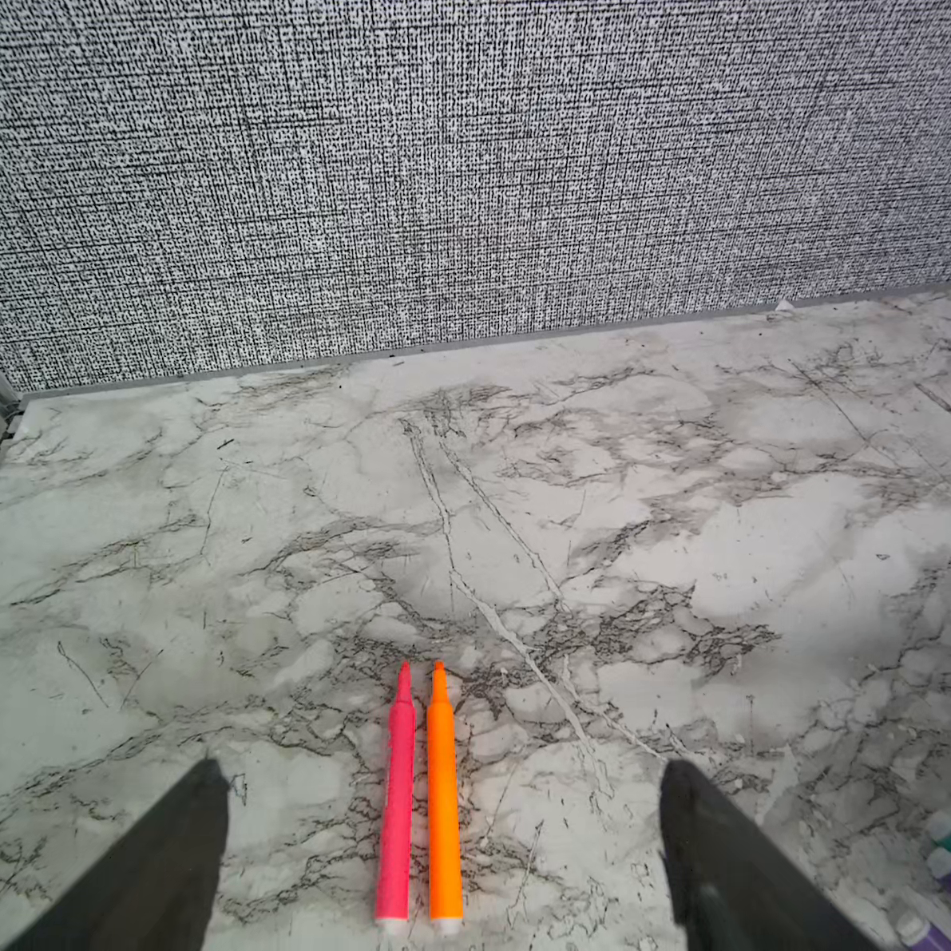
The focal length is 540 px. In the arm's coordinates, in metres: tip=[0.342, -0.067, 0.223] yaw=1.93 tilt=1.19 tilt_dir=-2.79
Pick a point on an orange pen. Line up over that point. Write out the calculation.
Orange pen: pixel (438, 716)
Where the gripper would land: (437, 911)
Gap right in the picture ≈ 0.002 m
Gap up in the picture ≈ 0.084 m
Picture right, in the arm's axes = (cos(yaw), sin(yaw)) = (cos(1.93), sin(1.93)) = (-0.352, 0.936)
Picture up, in the arm's axes = (-sin(yaw), cos(yaw)) = (-0.936, -0.352)
Move = gap right · picture right + gap up · picture up = 0.002 · (-0.352, 0.936) + 0.084 · (-0.936, -0.352) = (-0.079, -0.028) m
Goal = tip + move = (0.342, -0.067) + (-0.079, -0.028) = (0.263, -0.095) m
Length of the move = √((-0.079)² + (-0.028)²) = 0.084 m
Already lined up (within 0.02 m)? 0.084 ≥ 0.02, so no
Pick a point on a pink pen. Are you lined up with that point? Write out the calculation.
Pink pen: pixel (390, 916)
Where the gripper would land: (437, 911)
Gap right in the picture ≈ -0.022 m
Gap up in the picture ≈ -0.001 m
Picture right, in the arm's axes = (cos(yaw), sin(yaw)) = (cos(1.93), sin(1.93)) = (-0.352, 0.936)
Picture up, in the arm's axes = (-sin(yaw), cos(yaw)) = (-0.936, -0.352)
Move = gap right · picture right + gap up · picture up = -0.022 · (-0.352, 0.936) + (-0.001) · (-0.936, -0.352) = (0.009, -0.020) m
Goal = tip + move = (0.342, -0.067) + (0.009, -0.020) = (0.351, -0.087) m
Length of the move = √(0.009² + (-0.020)²) = 0.022 m
Lined up (within 0.02 m)? 0.022 ≥ 0.02, so no
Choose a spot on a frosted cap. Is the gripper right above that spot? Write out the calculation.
Frosted cap: pixel (944, 862)
Where the gripper would land: (437, 911)
Gap right in the picture ≈ 0.253 m
Gap up in the picture ≈ 0.017 m
Picture right, in the arm's axes = (cos(yaw), sin(yaw)) = (cos(1.93), sin(1.93)) = (-0.352, 0.936)
Picture up, in the arm's axes = (-sin(yaw), cos(yaw)) = (-0.936, -0.352)
Move = gap right · picture right + gap up · picture up = 0.253 · (-0.352, 0.936) + 0.017 · (-0.936, -0.352) = (-0.105, 0.231) m
Goal = tip + move = (0.342, -0.067) + (-0.105, 0.231) = (0.237, 0.164) m
Length of the move = √((-0.105)² + 0.231²) = 0.254 m
Lined up (within 0.02 m)? 0.254 ≥ 0.02, so no
